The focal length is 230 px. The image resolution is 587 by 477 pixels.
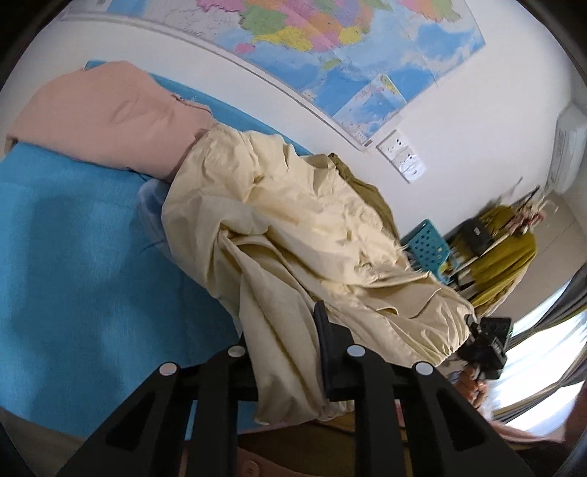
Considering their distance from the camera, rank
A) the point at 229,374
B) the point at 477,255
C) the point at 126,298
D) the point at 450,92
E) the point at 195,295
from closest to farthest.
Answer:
1. the point at 229,374
2. the point at 126,298
3. the point at 195,295
4. the point at 450,92
5. the point at 477,255

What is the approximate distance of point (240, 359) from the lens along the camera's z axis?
76 mm

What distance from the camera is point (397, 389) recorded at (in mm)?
65

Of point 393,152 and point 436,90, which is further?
point 393,152

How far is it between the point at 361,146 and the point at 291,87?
0.838ft

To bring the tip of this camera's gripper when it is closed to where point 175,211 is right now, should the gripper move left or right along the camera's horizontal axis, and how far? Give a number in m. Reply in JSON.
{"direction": "left", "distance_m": 0.080}

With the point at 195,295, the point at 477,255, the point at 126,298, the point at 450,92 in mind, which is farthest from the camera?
the point at 477,255

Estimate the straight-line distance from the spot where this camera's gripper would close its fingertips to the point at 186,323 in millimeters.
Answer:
107

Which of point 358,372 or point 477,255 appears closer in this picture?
point 358,372

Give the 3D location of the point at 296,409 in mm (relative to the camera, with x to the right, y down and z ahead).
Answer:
(1, 59, 70)

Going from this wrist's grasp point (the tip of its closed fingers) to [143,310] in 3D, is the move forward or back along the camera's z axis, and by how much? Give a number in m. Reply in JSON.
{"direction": "forward", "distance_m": 0.024}

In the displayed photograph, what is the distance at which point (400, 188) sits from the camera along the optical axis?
71.4cm

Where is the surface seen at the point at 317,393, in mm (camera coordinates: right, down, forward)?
(9, 52, 72)

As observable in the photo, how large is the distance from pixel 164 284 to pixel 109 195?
12.1 cm

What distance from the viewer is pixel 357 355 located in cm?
7.6

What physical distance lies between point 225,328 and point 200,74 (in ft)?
1.497

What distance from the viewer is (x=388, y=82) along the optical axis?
1.274 feet

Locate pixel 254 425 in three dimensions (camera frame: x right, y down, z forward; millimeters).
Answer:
(-36, 159, 160)

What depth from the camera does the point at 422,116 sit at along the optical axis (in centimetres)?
47.4

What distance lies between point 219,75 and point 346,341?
48.9cm

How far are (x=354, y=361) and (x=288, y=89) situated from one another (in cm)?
50.0

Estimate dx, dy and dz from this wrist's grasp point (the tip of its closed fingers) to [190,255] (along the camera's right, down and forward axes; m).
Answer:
(-0.066, -0.032, 0.003)

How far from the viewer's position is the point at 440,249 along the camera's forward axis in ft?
2.770

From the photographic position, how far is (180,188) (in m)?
0.145

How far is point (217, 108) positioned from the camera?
0.378 metres

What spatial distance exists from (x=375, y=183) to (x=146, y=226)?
2.189ft
